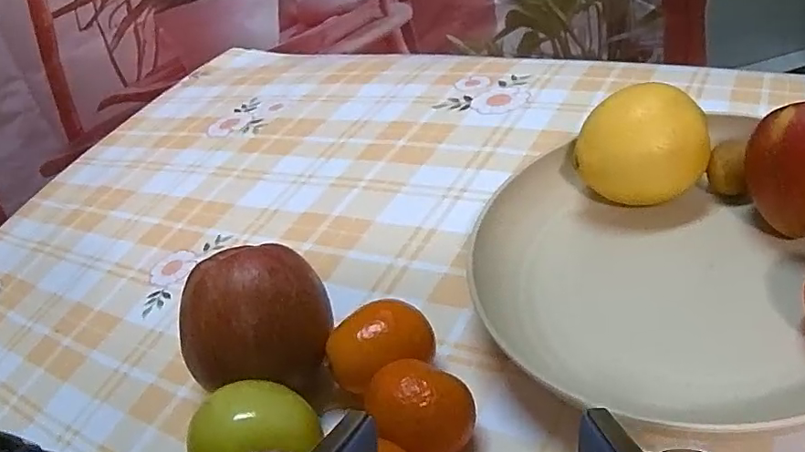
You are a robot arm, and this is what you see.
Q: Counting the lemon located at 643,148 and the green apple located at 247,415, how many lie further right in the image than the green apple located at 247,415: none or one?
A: One
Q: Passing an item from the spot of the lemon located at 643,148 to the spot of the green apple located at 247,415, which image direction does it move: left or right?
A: Left
